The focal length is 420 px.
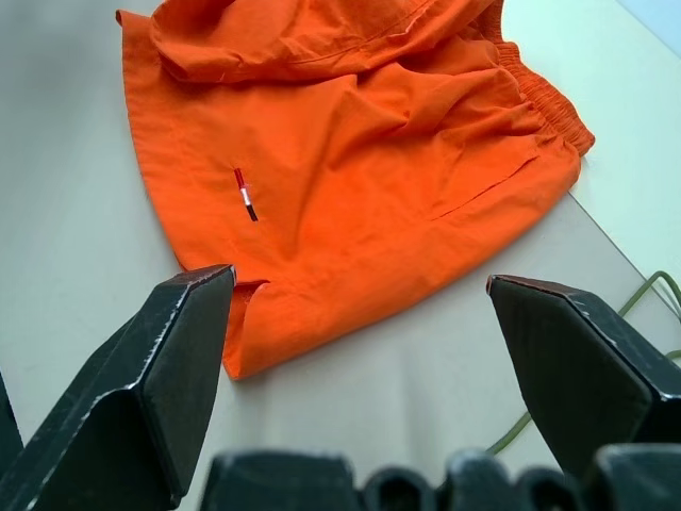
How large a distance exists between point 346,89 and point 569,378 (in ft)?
0.81

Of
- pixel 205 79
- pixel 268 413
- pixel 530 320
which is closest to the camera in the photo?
pixel 530 320

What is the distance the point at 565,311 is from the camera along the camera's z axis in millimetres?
72

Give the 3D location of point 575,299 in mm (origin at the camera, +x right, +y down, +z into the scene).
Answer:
(42, 8, 72)

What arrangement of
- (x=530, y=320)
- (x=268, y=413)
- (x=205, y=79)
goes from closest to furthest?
1. (x=530, y=320)
2. (x=268, y=413)
3. (x=205, y=79)

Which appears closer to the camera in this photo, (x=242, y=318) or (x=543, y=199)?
(x=242, y=318)

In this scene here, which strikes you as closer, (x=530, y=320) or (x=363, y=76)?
(x=530, y=320)

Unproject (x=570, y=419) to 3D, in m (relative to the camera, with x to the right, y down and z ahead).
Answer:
(0.040, 0.028, 0.071)

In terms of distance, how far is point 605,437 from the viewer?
63 millimetres

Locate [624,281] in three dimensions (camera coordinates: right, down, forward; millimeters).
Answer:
(200, 19, 287)

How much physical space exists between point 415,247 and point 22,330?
0.20 metres

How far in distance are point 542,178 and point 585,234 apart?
0.06 m

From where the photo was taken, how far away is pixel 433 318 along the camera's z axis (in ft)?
0.80

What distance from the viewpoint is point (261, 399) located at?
0.643 feet

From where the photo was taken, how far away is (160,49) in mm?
268

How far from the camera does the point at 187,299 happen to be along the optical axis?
0.07m

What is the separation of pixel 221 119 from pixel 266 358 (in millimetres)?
158

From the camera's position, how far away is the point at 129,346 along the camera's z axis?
61 mm

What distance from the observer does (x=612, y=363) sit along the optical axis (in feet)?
0.20

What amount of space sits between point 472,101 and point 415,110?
50mm

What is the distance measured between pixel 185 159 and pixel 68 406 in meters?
0.22

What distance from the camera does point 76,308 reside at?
0.20 meters
